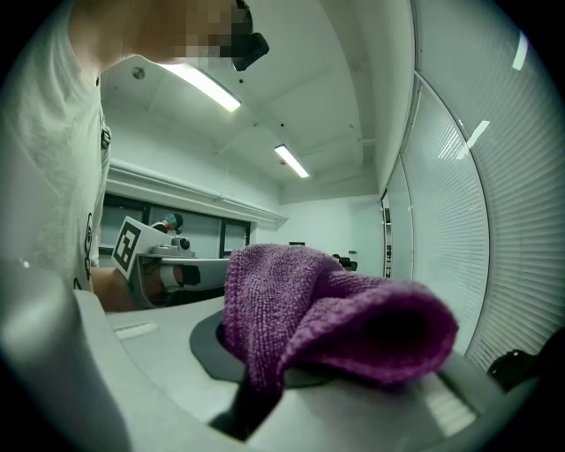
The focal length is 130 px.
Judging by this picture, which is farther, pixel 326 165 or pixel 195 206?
pixel 326 165

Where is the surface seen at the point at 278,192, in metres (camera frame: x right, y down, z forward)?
(-0.079, -0.981, 4.522)

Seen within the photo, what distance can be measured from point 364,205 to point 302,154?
208.6cm

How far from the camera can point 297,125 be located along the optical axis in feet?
7.387

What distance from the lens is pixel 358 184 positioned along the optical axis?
3.326m

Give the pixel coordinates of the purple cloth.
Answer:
[327, 318]

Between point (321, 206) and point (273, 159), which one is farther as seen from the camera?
point (321, 206)

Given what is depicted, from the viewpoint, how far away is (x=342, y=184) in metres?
3.568

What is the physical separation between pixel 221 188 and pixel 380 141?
3380 mm

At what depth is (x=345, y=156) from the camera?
10.080 feet

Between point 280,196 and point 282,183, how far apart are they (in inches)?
19.11

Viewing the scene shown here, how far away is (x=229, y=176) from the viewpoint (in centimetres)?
291.6

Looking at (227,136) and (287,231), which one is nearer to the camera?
(227,136)

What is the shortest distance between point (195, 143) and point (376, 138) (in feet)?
12.025

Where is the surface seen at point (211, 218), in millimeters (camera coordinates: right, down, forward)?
(-1707, -47, 3063)

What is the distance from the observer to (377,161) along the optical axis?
259.6 centimetres

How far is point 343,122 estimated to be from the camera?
2.029m

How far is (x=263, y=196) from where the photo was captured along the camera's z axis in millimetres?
3917
